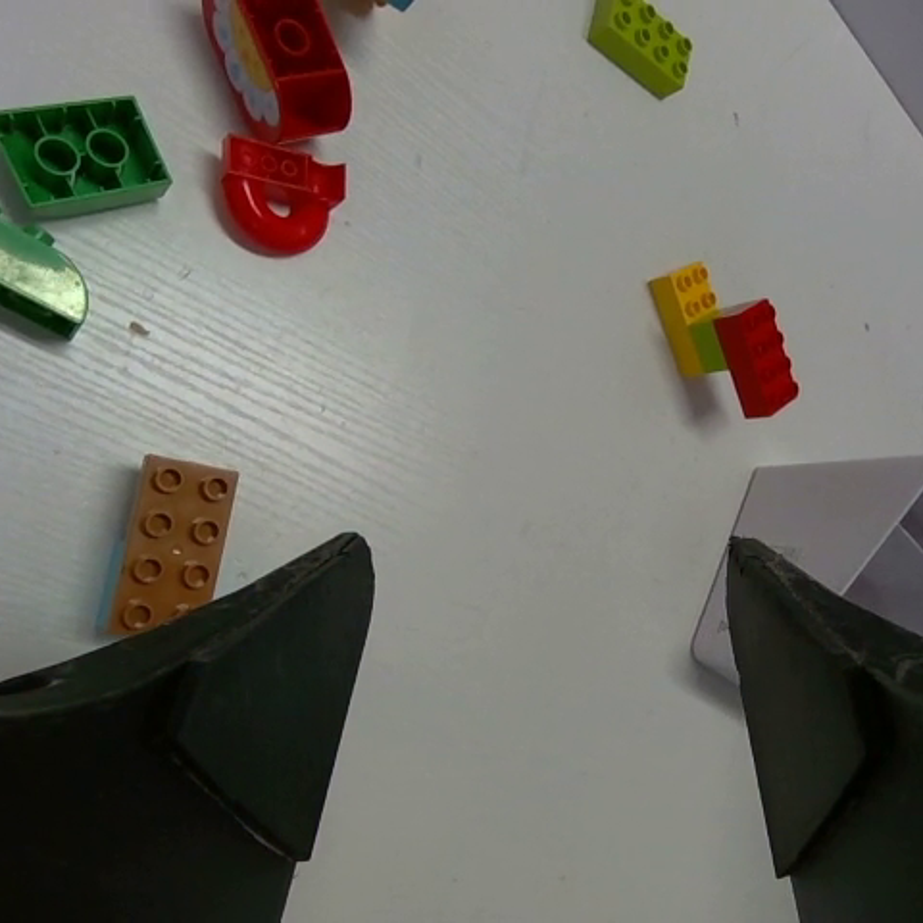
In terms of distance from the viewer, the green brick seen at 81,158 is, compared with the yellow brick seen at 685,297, closer.
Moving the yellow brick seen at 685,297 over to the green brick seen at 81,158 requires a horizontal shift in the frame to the left.
